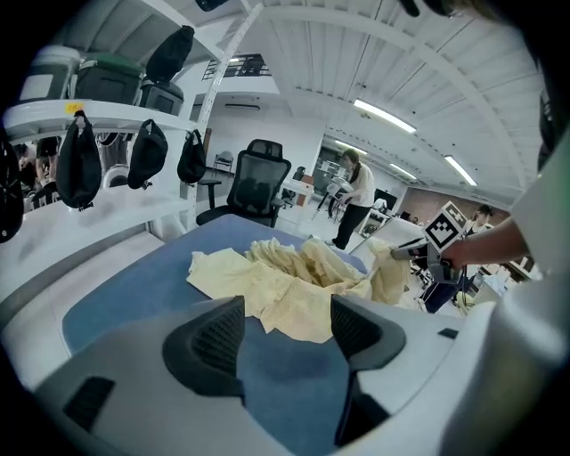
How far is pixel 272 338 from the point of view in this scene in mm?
184

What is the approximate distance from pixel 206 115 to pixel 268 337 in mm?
934

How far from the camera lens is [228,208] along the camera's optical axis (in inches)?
46.18

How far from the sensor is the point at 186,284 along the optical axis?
0.220m

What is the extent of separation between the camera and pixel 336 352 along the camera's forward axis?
0.589ft

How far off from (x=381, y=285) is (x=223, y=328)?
0.370m

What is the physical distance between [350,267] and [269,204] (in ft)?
3.393

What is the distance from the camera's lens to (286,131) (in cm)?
346.8

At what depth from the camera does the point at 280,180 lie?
3.941 feet

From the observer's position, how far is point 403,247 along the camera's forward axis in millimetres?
281

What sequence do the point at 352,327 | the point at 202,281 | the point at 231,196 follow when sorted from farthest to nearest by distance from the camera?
1. the point at 231,196
2. the point at 202,281
3. the point at 352,327

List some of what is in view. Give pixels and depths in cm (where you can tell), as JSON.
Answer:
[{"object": "white shelf", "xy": [107, 113]}, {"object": "black office chair", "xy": [259, 183], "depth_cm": 120.9}, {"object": "person", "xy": [356, 192]}]

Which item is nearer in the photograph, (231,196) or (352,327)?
(352,327)

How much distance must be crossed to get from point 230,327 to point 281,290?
14.8 cm

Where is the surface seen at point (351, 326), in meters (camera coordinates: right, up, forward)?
(0.036, -0.054, 0.062)

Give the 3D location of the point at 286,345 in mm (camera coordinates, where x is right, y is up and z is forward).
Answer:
(-1, -185, 180)

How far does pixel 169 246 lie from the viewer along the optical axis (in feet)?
0.937

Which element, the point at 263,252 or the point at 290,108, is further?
the point at 290,108
